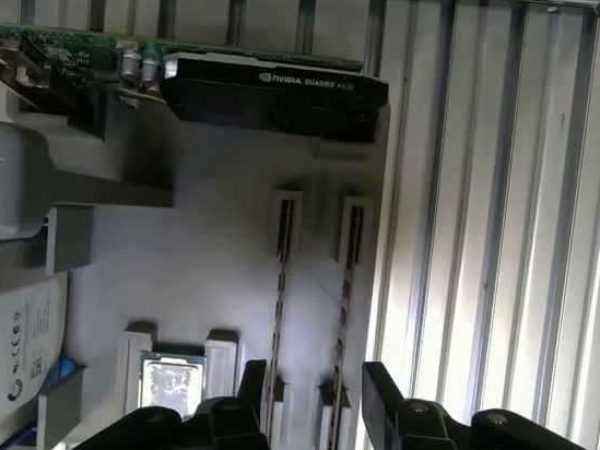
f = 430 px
Q: How much distance separates the camera from the spot at pixel (560, 96) (m)?
A: About 0.249 metres from the camera.
Q: Tell me how far into the scene the spot at pixel (286, 323) sits, measured from the camera. [m]
A: The spot at pixel (286, 323) sits about 0.243 metres away.
Q: How far is the ram seen at (348, 302) from where the picture was taken (m)?
A: I'd estimate 0.241 metres.
Q: Using depth, how far is the ram seen at (348, 302) from the gray holder seen at (210, 247) (m)?
A: It's about 0.082 metres.
Q: Distance from the spot at pixel (274, 314) to the spot at pixel (328, 248) (m)?
A: I'd say 0.048 metres.
Q: Distance, the spot at pixel (286, 323) to the spot at pixel (35, 192) (m)?
A: Best guess: 0.158 metres.
Q: Judging from the image, how far is the spot at pixel (560, 96) from the spot at pixel (298, 317) (m)?
A: They're about 0.193 metres apart.
